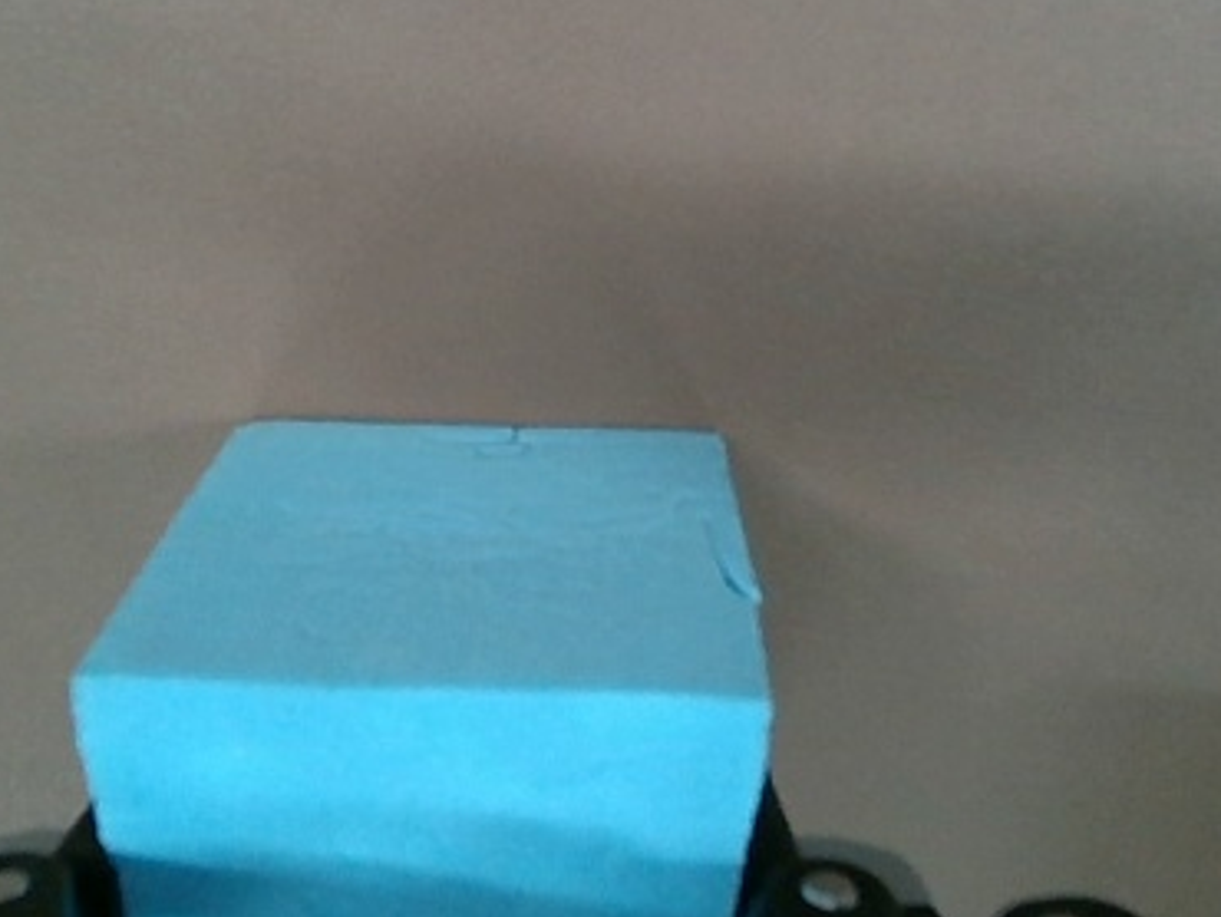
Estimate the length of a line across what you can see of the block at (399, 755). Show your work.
True size ≈ 6.0 cm
Endpoints: (84, 755), (767, 755)
Apparent size = 767 - 84 = 683 px
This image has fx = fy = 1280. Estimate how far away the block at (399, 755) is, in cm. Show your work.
Depth = focal length × true size / apparent size = 1280 × 6.0 / 683 = 11.2 cm
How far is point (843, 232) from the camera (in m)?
0.154
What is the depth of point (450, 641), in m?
0.117
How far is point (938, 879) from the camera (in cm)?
18.2
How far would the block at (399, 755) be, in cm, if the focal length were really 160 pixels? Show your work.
Depth = focal length × true size / apparent size = 160 × 6.0 / 683 = 1.4 cm
